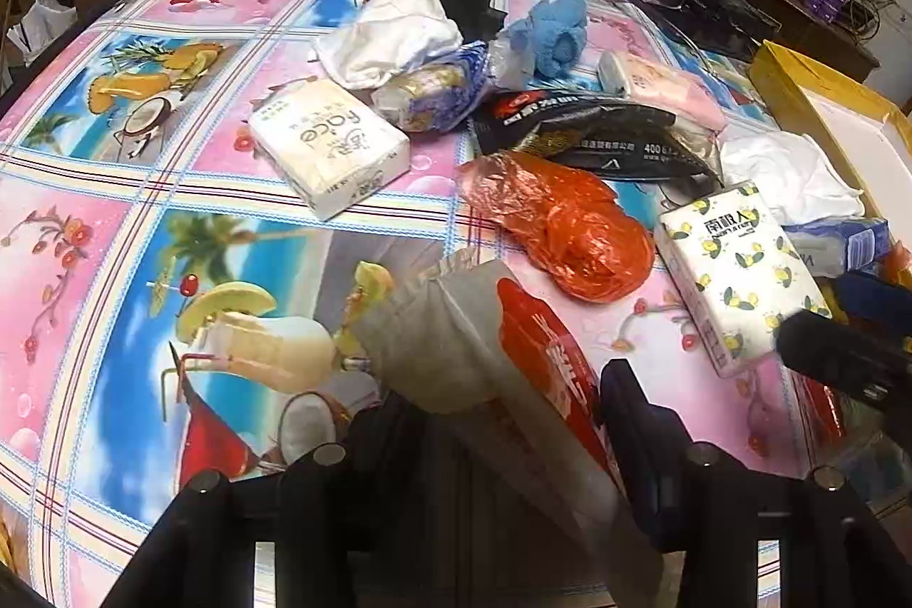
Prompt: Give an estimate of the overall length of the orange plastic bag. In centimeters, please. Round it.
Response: 8 centimetres

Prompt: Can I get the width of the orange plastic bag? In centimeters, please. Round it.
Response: 4 centimetres

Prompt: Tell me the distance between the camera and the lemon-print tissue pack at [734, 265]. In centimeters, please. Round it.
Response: 16 centimetres

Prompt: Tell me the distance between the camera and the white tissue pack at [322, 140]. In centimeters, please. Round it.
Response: 16 centimetres

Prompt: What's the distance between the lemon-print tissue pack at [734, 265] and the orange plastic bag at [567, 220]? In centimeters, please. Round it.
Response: 7 centimetres

